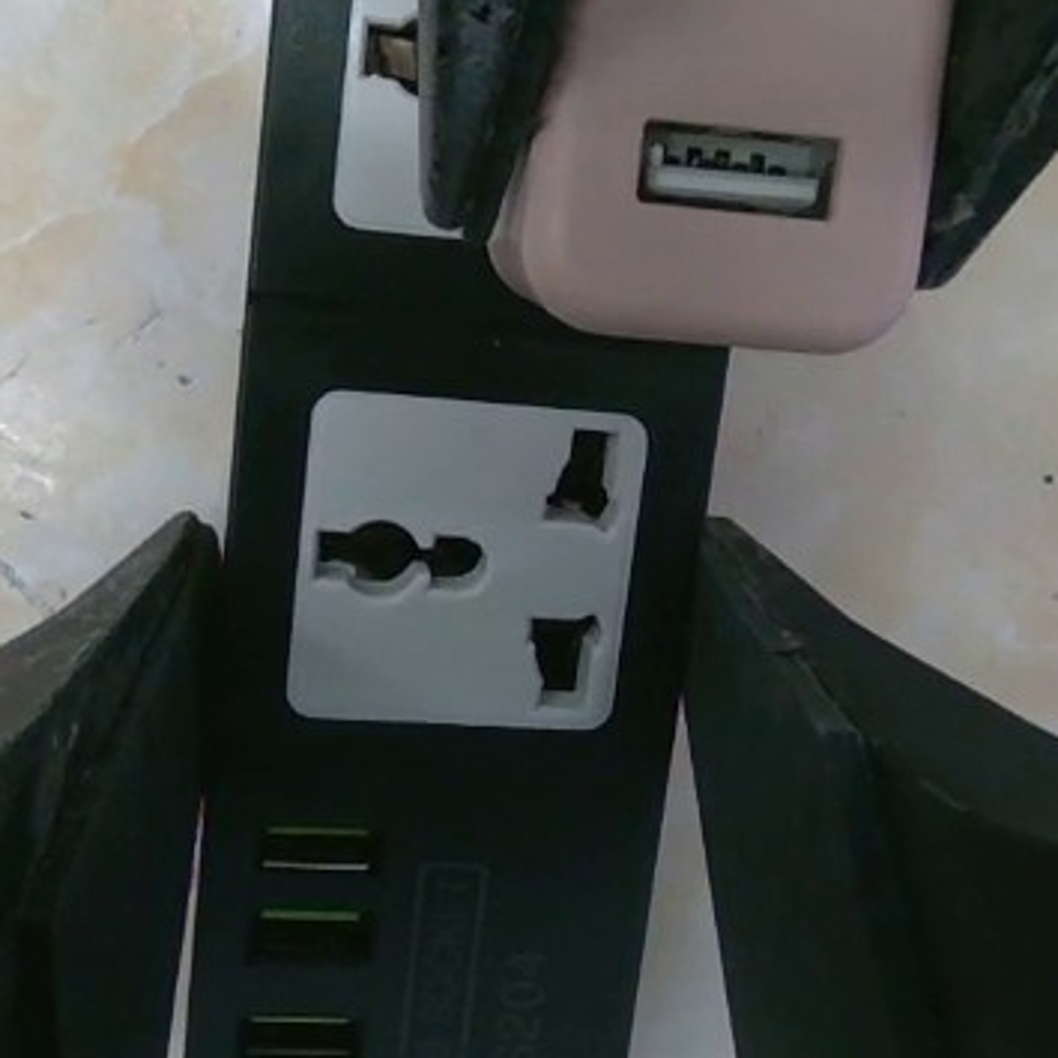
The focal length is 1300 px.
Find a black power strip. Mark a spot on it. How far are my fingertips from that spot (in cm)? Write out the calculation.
Where the fingertips would meet: at (465, 540), depth ≈ 14.9 cm
Black power strip: at (422, 853), depth ≈ 13.3 cm
Forward = object depth − fingertip depth = 13.3 − 14.9 = -1.6 cm
Right of the fingertips ≈ -0.4 cm
Down from the fingertips ≈ 3.0 cm
Straight-line distance = √(forward² + right² + down²) = √((-1.6)² + (-0.4)² + 3.0²) = 3.4 cm
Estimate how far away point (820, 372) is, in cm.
16.4
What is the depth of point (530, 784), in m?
0.133
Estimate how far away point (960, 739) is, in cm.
8.3
